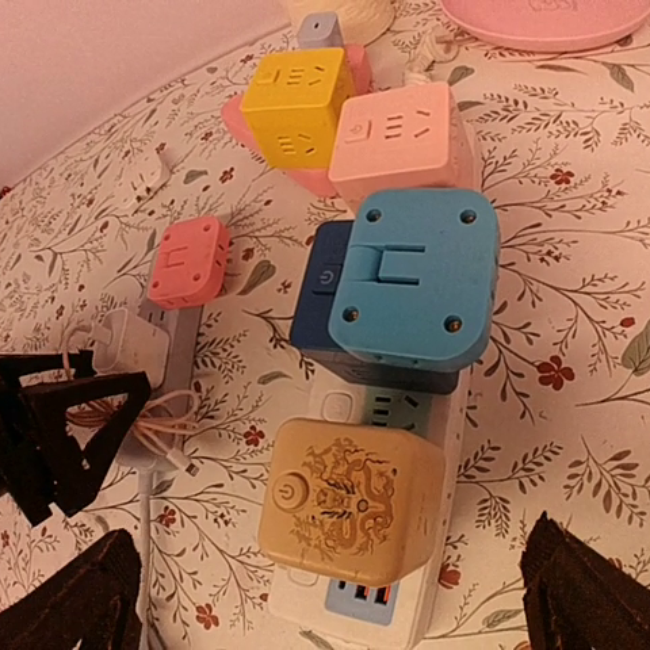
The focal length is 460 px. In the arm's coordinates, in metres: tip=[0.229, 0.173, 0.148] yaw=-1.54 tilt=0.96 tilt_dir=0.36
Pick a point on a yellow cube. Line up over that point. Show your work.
Yellow cube: pixel (294, 98)
Spot straight below the gripper: (406, 546)
Error right in the image ≈ -0.042 m
Error up in the image ≈ 0.235 m
Image right, in the arm's axes = (cos(yaw), sin(yaw)) = (cos(-1.54), sin(-1.54)) = (0.031, -1.000)
Image up, in the arm's axes = (-sin(yaw), cos(yaw)) = (1.000, 0.031)
Move = error right × image right + error up × image up = -0.042 × (0.031, -1.000) + 0.235 × (1.000, 0.031) = (0.234, 0.049) m
Target = tip + move = (0.229, 0.173) + (0.234, 0.049) = (0.463, 0.222) m
Distance to move = √(0.234² + 0.049²) = 0.239 m
Lined up before the move (within 0.02 m)? 0.239 ≥ 0.02, so no
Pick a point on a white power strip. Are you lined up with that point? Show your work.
White power strip: pixel (355, 615)
Spot straight below the gripper: (406, 546)
Error right in the image ≈ -0.041 m
Error up in the image ≈ -0.036 m
Image right, in the arm's axes = (cos(yaw), sin(yaw)) = (cos(-1.54), sin(-1.54)) = (0.031, -1.000)
Image up, in the arm's axes = (-sin(yaw), cos(yaw)) = (1.000, 0.031)
Move = error right × image right + error up × image up = -0.041 × (0.031, -1.000) + (-0.036) × (1.000, 0.031) = (-0.037, 0.040) m
Target = tip + move = (0.229, 0.173) + (-0.037, 0.040) = (0.192, 0.213) m
Distance to move = √((-0.037)² + 0.040²) = 0.054 m
Lined up (within 0.02 m)? 0.054 ≥ 0.02, so no
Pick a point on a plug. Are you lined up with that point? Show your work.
Plug: pixel (415, 294)
Spot straight below the gripper: (406, 546)
Error right in the image ≈ 0.015 m
Error up in the image ≈ 0.080 m
Image right, in the arm's axes = (cos(yaw), sin(yaw)) = (cos(-1.54), sin(-1.54)) = (0.031, -1.000)
Image up, in the arm's axes = (-sin(yaw), cos(yaw)) = (1.000, 0.031)
Move = error right × image right + error up × image up = 0.015 × (0.031, -1.000) + 0.080 × (1.000, 0.031) = (0.080, -0.013) m
Target = tip + move = (0.229, 0.173) + (0.080, -0.013) = (0.309, 0.160) m
Distance to move = √(0.080² + (-0.013)²) = 0.081 m
Lined up (within 0.02 m)? 0.081 ≥ 0.02, so no
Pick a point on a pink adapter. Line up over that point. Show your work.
Pink adapter: pixel (190, 270)
Spot straight below the gripper: (406, 546)
Error right in the image ≈ -0.146 m
Error up in the image ≈ 0.171 m
Image right, in the arm's axes = (cos(yaw), sin(yaw)) = (cos(-1.54), sin(-1.54)) = (0.031, -1.000)
Image up, in the arm's axes = (-sin(yaw), cos(yaw)) = (1.000, 0.031)
Move = error right × image right + error up × image up = -0.146 × (0.031, -1.000) + 0.171 × (1.000, 0.031) = (0.166, 0.151) m
Target = tip + move = (0.229, 0.173) + (0.166, 0.151) = (0.395, 0.324) m
Distance to move = √(0.166² + 0.151²) = 0.224 m
Lined up before the move (within 0.02 m)? 0.224 ≥ 0.02, so no
